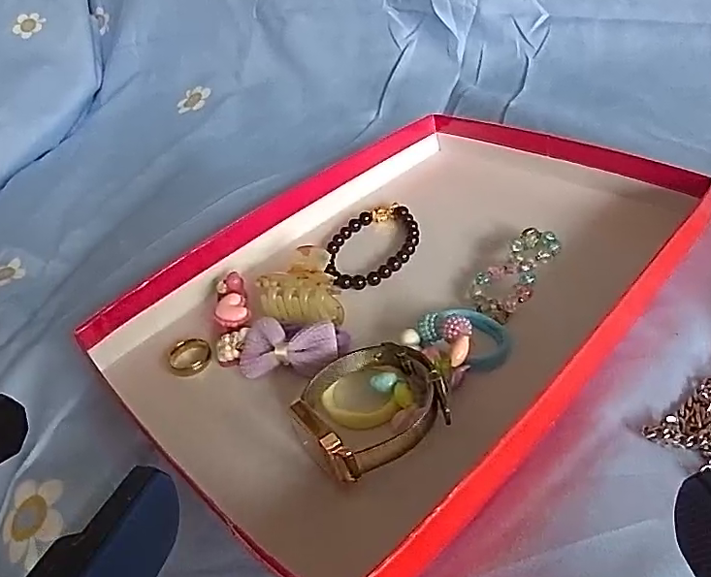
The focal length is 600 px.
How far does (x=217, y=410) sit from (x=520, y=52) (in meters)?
0.426

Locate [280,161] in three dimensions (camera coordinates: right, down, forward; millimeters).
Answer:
(-64, -106, 491)

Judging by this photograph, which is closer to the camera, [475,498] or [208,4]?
[475,498]

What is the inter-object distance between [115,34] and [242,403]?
73.4 cm

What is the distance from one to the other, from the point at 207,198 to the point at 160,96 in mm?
347

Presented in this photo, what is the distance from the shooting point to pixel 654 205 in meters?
0.310

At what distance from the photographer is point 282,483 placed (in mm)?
218

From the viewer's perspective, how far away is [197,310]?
0.323 meters

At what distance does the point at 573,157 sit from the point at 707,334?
15.5cm

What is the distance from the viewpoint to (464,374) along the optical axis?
24.0cm

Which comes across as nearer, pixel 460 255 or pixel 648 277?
pixel 648 277

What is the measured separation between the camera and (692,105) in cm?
38.9

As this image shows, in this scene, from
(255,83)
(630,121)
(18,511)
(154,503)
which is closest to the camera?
(154,503)

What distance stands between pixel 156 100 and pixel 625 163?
0.592 m

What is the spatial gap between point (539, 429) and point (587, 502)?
0.032 meters

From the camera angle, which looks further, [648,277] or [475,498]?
[648,277]

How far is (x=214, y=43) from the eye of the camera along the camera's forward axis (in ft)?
2.223

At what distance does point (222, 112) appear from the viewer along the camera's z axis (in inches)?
24.53

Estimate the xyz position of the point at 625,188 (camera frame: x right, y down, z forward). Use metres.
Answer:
(0.157, -0.060, 0.322)

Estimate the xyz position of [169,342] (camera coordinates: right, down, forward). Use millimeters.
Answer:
(-100, 28, 307)

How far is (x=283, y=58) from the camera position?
2.034ft

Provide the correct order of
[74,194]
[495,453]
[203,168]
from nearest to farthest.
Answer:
[495,453]
[203,168]
[74,194]

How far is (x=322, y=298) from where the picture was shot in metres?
0.282
